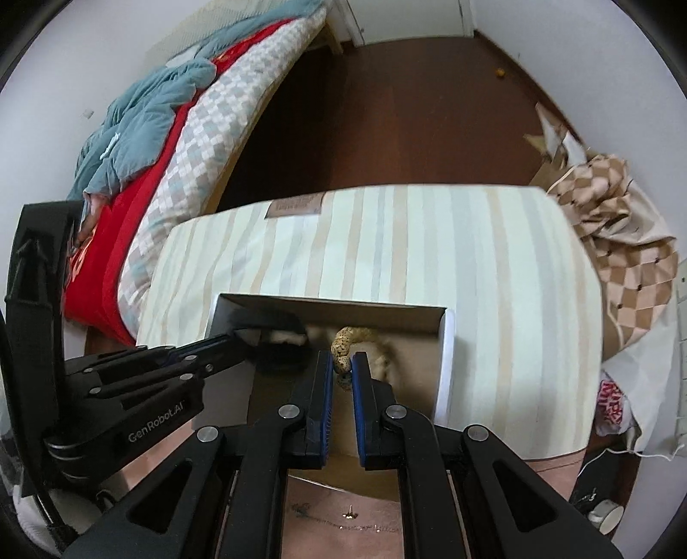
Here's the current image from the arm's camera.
far object the small earring at pixel (351, 512) vs point (496, 96): point (496, 96)
range to point (341, 310): 18.2 cm
point (217, 384) z-depth: 19.8 cm
deeper of point (173, 265) and point (179, 419): point (173, 265)
point (227, 437) depth: 6.6 cm
